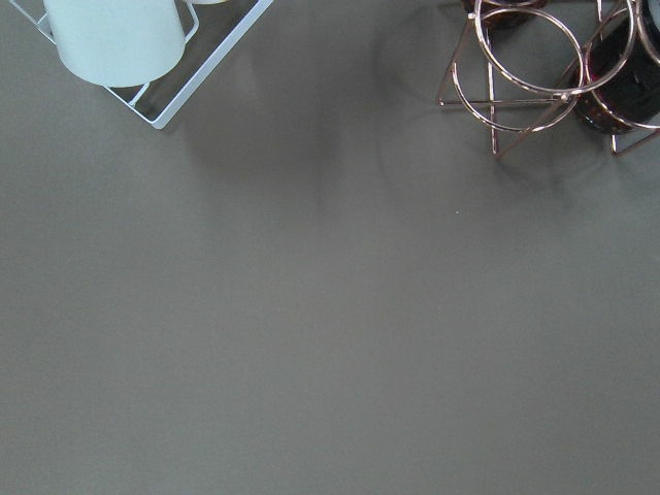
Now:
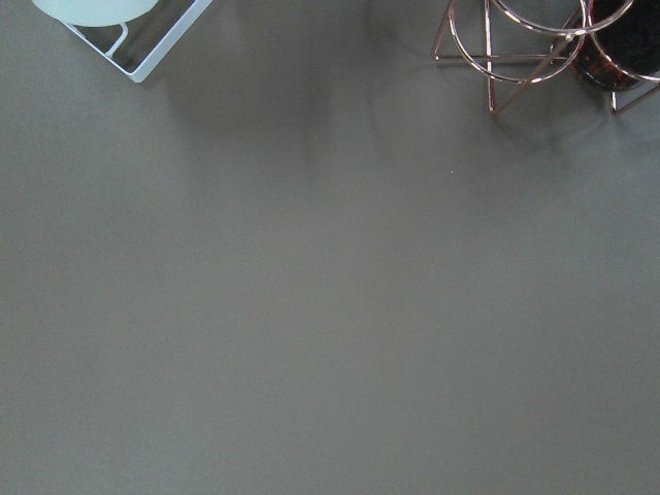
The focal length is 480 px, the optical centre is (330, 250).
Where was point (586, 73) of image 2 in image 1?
[585, 118]
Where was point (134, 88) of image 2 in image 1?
[155, 134]
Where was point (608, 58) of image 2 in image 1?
[606, 107]
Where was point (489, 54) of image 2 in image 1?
[492, 99]
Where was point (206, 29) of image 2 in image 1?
[223, 78]
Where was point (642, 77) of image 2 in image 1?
[639, 125]
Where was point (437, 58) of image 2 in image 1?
[442, 103]
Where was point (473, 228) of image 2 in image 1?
[479, 266]
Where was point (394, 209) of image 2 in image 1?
[402, 248]
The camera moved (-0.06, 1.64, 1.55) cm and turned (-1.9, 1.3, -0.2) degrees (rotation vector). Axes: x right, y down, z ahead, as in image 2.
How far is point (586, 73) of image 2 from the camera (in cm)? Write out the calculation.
Same point in image 1: (585, 118)
Lens distortion: small
Without the rotation = (585, 118) rotated by (1.9, -1.3, 0.2) degrees = (574, 103)
Disparity in y = 103 - 73 = 30 px
Pixels from centre = 103 - 250 = -147 px
Depth = (focal length · move down - pixels from centre · move ahead) / disparity = (480 · 1.64 - (-147) · 1.55) / 30 = (787.2 - (-227.85)) / 30 = 1015.05 / 30 = 33.8 cm
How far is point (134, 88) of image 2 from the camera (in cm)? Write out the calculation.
Same point in image 1: (155, 134)
Lens distortion: small
Without the rotation = (155, 134) rotated by (1.9, -1.3, 0.2) degrees = (141, 115)
Disparity in y = 115 - 88 = 27 px
Pixels from centre = 115 - 250 = -135 px
Depth = (focal length · move down - pixels from centre · move ahead) / disparity = (480 · 1.64 - (-135) · 1.55) / 27 = (787.2 - (-209.25)) / 27 = 996.45 / 27 = 36.9 cm
